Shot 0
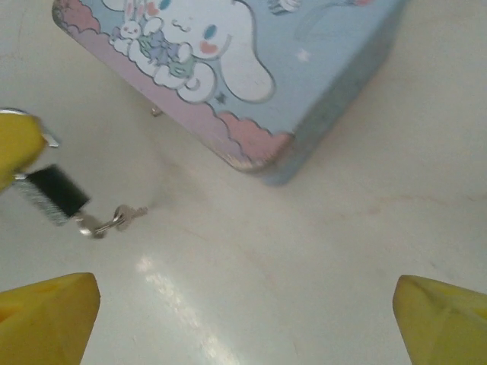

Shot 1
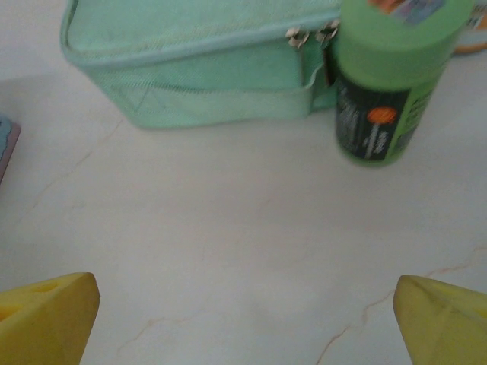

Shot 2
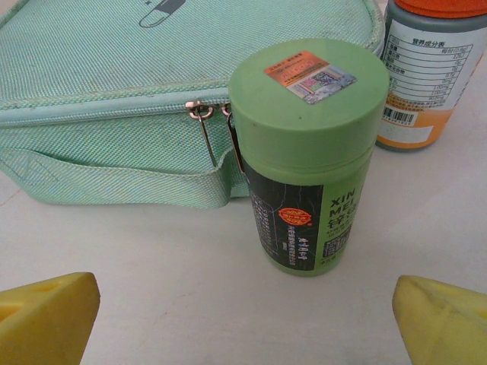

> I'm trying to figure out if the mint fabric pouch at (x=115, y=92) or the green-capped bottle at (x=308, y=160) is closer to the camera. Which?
the green-capped bottle
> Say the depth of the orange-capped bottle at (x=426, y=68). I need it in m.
0.154 m
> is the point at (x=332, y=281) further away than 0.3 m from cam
no
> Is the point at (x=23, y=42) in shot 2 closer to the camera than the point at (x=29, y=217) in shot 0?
yes
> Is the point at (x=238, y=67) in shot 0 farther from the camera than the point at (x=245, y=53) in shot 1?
no
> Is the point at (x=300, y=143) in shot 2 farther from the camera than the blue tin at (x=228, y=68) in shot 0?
no
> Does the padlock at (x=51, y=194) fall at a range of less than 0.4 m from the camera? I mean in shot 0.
yes
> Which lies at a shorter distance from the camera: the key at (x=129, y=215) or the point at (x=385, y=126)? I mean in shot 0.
the point at (x=385, y=126)
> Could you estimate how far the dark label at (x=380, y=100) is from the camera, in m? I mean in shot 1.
0.142 m
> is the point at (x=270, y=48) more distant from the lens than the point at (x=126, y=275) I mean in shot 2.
no
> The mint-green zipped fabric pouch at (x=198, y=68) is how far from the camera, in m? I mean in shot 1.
0.190 m
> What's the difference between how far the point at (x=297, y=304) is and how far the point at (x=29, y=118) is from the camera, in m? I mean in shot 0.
0.052 m
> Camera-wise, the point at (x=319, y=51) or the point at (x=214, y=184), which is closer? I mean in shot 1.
the point at (x=319, y=51)
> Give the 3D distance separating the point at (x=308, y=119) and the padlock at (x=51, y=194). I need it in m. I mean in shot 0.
0.131 m
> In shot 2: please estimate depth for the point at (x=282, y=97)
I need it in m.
0.088 m
